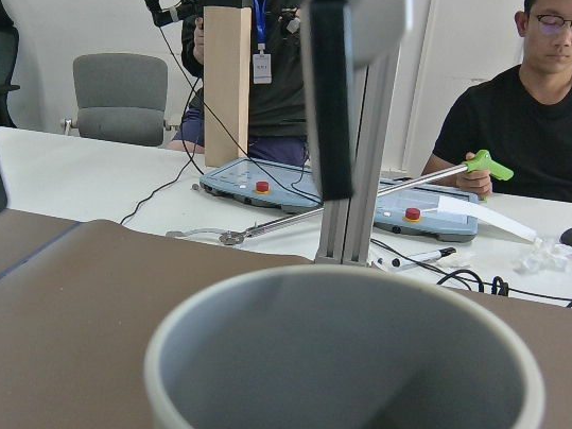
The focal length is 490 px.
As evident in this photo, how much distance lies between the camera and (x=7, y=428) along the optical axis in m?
0.384

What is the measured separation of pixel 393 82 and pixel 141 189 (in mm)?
761

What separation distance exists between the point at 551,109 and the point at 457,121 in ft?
0.765

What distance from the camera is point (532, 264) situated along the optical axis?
2.923 ft

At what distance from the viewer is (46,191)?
1.086 m

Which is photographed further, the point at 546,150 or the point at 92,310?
the point at 546,150

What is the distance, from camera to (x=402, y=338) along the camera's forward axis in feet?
0.468

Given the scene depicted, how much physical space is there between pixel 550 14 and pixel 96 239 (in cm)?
116.9

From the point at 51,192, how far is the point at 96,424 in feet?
2.662

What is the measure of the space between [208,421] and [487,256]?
89.2cm

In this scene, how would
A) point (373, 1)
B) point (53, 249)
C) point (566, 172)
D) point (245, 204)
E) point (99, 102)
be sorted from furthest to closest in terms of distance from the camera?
point (99, 102) > point (566, 172) > point (245, 204) > point (53, 249) > point (373, 1)

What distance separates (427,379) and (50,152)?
4.574 ft

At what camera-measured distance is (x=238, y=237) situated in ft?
2.965

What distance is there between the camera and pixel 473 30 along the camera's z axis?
224.1cm

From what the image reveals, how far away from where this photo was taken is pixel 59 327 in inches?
19.78

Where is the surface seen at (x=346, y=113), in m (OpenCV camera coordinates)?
(0.019, -0.031, 0.153)

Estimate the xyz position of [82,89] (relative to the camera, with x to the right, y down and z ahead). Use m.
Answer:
(-0.963, -0.590, 2.297)

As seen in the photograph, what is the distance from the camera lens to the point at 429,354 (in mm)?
139

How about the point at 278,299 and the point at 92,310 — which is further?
the point at 92,310

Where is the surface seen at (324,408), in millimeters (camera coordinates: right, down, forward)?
(12, 61, 154)

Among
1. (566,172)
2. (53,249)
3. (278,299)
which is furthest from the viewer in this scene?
(566,172)

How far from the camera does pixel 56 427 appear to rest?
389 mm

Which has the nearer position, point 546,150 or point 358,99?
point 358,99
